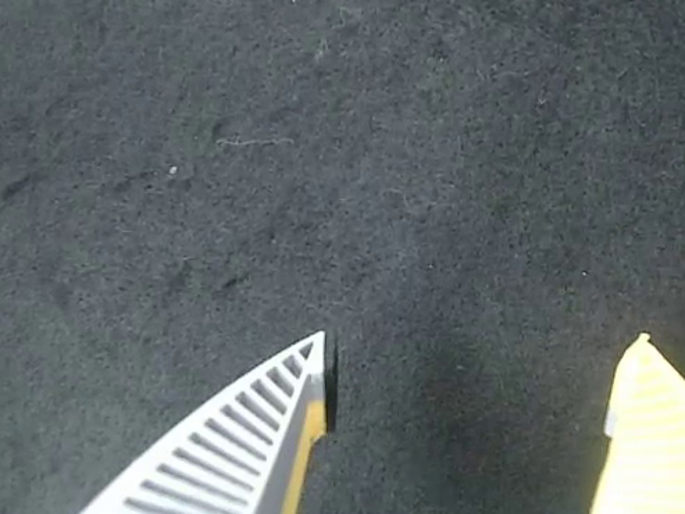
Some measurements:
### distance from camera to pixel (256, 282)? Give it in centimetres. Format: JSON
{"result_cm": 16}

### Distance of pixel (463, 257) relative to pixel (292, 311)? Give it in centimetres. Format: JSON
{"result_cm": 4}

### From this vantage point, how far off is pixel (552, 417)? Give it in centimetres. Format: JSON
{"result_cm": 14}

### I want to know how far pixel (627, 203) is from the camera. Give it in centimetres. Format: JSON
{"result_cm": 15}

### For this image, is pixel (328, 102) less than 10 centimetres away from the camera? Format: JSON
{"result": false}

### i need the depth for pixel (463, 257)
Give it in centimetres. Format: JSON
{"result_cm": 15}

